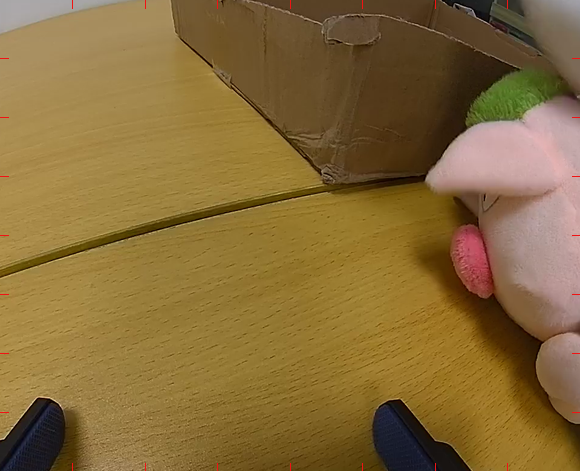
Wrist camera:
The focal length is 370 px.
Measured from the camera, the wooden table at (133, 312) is 117 mm away.
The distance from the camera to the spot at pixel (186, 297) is 125 mm.
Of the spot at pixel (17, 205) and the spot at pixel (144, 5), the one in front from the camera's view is the spot at pixel (17, 205).
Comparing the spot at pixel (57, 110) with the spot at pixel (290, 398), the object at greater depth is the spot at pixel (57, 110).
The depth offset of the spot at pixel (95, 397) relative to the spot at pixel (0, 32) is -405 mm.
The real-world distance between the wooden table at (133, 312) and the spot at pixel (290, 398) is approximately 61 mm.
